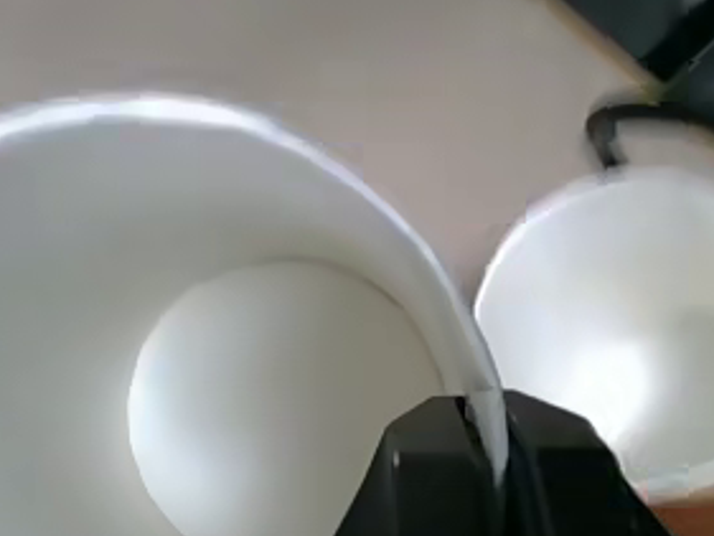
Of pixel <545, 529> and pixel <219, 422>, the camera is farther from pixel <219, 422>.
Of pixel <313, 377> and pixel <585, 430>, the camera is farther from pixel <313, 377>.
Of pixel <522, 489> and pixel <400, 26>, the camera is farther from pixel <400, 26>.
From the lens, pixel <593, 85> is about 333 millimetres away.
